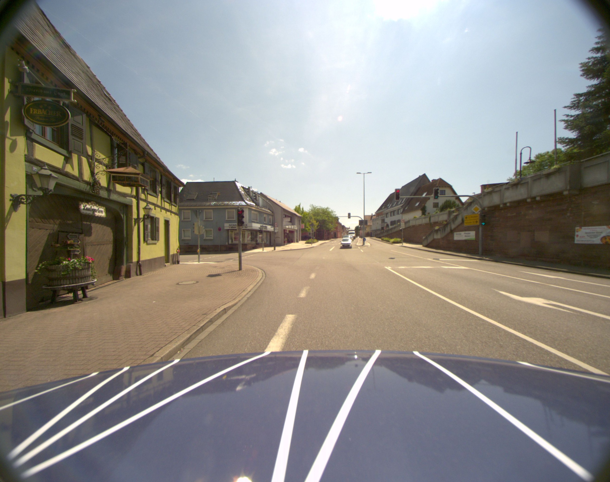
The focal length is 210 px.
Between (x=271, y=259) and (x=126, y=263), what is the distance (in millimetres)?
10708

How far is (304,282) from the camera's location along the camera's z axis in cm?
889

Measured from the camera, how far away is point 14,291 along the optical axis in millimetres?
4778

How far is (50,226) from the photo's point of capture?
6.14 m

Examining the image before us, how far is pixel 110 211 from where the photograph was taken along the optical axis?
28.2ft

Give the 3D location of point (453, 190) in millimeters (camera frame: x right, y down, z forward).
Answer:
(31646, -11429, 46161)

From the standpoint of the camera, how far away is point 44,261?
599 centimetres

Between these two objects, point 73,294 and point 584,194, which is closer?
point 73,294

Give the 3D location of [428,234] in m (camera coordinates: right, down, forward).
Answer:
(20.04, -1.51, 35.14)

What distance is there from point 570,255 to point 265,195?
37002mm

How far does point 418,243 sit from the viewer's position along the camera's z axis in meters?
38.7

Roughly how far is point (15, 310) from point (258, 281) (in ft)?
20.2

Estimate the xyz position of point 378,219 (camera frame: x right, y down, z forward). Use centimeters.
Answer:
(2563, -856, 7635)

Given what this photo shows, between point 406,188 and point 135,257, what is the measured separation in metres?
68.1

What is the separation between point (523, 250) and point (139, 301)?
69.9 feet

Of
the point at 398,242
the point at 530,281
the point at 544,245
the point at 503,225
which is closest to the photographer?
the point at 530,281

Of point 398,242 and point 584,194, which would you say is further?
point 398,242

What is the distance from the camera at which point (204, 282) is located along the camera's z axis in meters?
9.16

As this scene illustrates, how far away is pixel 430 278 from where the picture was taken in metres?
8.90

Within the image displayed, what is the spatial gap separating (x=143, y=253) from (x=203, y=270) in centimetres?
303

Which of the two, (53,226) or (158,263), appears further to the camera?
(158,263)

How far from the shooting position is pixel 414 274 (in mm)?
10090

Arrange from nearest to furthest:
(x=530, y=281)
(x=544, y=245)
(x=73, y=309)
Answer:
(x=73, y=309), (x=530, y=281), (x=544, y=245)
